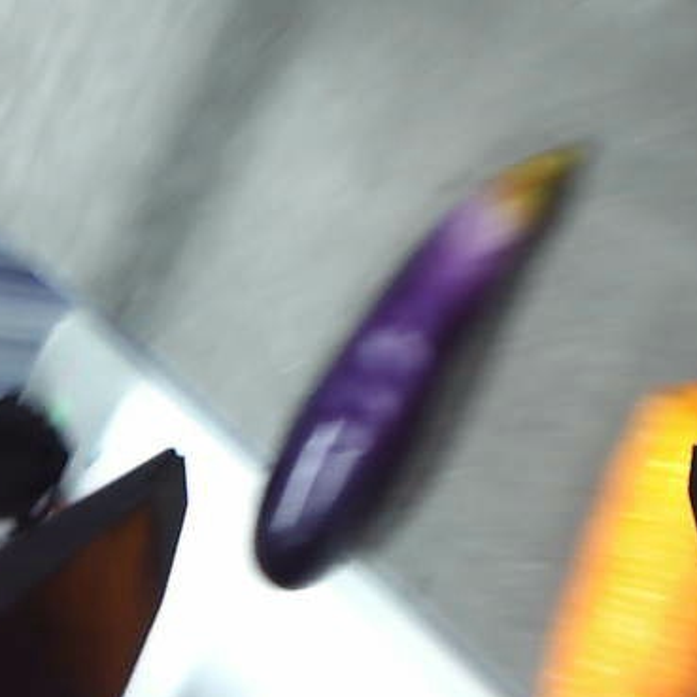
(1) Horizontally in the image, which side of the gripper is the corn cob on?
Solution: right
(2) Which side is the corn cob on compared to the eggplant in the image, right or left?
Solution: right
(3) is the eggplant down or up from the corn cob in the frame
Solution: up
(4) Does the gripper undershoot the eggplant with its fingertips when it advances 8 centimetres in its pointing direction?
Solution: yep
